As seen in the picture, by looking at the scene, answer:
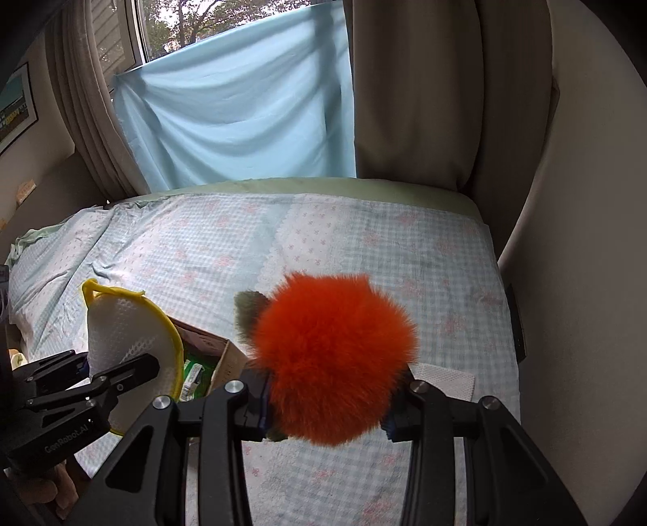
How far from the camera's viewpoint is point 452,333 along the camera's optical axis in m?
0.398

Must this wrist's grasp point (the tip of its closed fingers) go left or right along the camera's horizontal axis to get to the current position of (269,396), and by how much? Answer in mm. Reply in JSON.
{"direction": "left", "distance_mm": 20}

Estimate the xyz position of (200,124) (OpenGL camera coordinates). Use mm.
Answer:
(-560, 693, -868)

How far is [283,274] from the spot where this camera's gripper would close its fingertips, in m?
0.413

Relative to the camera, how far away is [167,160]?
105.5 cm

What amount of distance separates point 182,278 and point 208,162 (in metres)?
0.766

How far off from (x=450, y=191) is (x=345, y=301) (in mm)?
753

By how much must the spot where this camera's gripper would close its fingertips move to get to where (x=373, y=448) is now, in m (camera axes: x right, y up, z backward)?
(0.072, -0.219, -0.173)

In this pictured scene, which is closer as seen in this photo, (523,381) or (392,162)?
(523,381)

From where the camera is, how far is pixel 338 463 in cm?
29.4

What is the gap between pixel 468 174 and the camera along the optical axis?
0.608 m

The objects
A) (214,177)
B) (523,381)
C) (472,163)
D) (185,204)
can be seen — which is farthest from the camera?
(214,177)

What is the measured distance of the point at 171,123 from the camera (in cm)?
86.7

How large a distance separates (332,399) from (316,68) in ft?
3.144

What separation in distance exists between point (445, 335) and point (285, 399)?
0.402 m

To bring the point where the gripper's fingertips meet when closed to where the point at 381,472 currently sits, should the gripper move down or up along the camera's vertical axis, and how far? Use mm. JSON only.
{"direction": "down", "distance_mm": 250}

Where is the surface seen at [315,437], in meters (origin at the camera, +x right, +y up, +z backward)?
(-0.003, -0.054, -0.072)

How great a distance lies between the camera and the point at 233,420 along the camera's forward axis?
63mm

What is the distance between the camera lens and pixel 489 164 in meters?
0.547

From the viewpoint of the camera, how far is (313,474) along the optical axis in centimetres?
28.6

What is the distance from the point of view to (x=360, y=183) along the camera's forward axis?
0.720 m

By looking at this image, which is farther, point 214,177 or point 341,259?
point 214,177

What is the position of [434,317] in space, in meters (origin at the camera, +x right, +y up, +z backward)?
(0.204, -0.074, -0.423)

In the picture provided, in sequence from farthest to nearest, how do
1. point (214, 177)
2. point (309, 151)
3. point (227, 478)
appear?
point (214, 177)
point (309, 151)
point (227, 478)

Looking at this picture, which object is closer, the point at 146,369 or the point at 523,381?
the point at 146,369

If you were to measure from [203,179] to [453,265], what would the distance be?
1216 millimetres

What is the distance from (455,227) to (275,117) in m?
0.774
